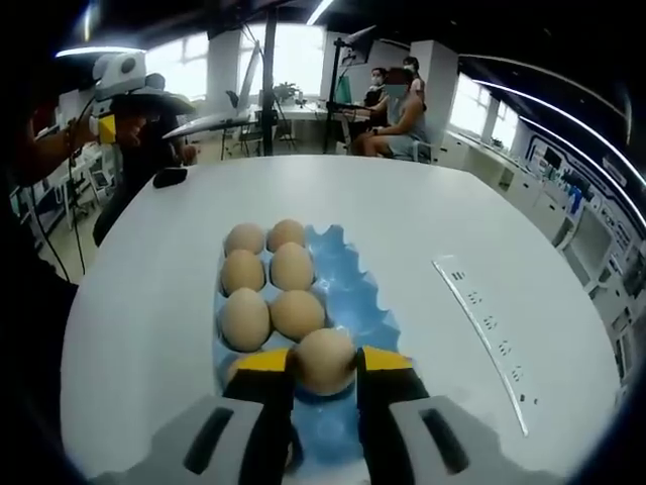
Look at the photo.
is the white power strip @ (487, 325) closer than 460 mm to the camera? yes
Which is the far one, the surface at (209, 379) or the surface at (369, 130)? surface at (369, 130)
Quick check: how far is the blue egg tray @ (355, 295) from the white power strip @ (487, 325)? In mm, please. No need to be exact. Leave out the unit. 184
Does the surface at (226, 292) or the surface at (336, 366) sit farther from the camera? surface at (226, 292)
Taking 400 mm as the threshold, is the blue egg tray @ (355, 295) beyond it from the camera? no
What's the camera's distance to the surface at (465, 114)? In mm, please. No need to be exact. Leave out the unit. 3622
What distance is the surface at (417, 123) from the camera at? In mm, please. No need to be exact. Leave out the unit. 1527
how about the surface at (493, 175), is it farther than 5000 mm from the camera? no
